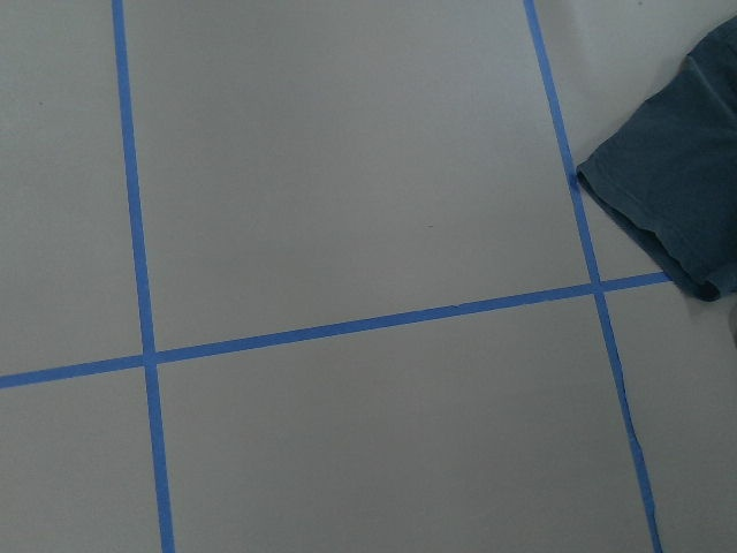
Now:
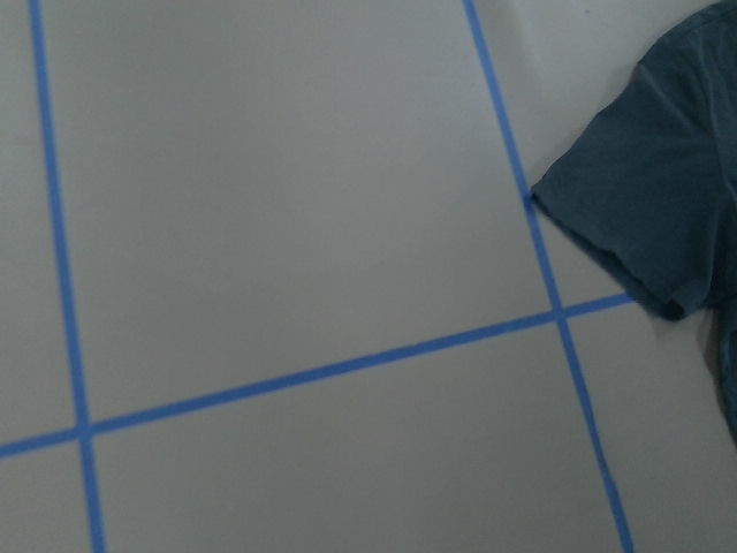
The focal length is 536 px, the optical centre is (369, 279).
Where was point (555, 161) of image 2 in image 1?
[602, 143]
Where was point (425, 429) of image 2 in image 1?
[463, 383]
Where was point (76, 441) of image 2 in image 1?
[141, 368]
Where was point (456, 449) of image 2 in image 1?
[491, 405]
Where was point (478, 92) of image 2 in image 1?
[532, 74]
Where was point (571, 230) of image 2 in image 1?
[613, 209]
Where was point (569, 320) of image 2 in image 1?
[606, 294]
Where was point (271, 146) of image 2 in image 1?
[334, 112]
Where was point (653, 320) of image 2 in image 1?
[688, 300]
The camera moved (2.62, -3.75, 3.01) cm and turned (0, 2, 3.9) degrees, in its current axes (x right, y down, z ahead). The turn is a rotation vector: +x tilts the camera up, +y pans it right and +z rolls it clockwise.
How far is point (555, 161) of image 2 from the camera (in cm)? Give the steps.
Same point in image 1: (602, 143)
Lens distortion: small
Corrected for the turn = (602, 143) rotated by (0, -2, -3.9) degrees = (571, 130)
Disparity in y = 130 − 161 = -31 px
Pixels from centre = 130 − 279 = -149 px
Depth = (focal length × move down − pixels from centre × move ahead) ÷ disparity = (536 × (-3.75) − (-149) × 3.01) ÷ (-31) = (-2010 − (-448.49)) ÷ (-31) = -1561.51 ÷ (-31) = 50.4 cm
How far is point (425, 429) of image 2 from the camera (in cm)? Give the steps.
Same point in image 1: (463, 383)
Lens distortion: small
Corrected for the turn = (463, 383) rotated by (0, -2, -3.9) degrees = (451, 376)
Disparity in y = 376 − 429 = -53 px
Pixels from centre = 376 − 279 = 97 px
Depth = (focal length × move down − pixels from centre × move ahead) ÷ disparity = (536 × (-3.75) − 97 × 3.01) ÷ (-53) = (-2010 − 291.97) ÷ (-53) = -2301.97 ÷ (-53) = 43.4 cm
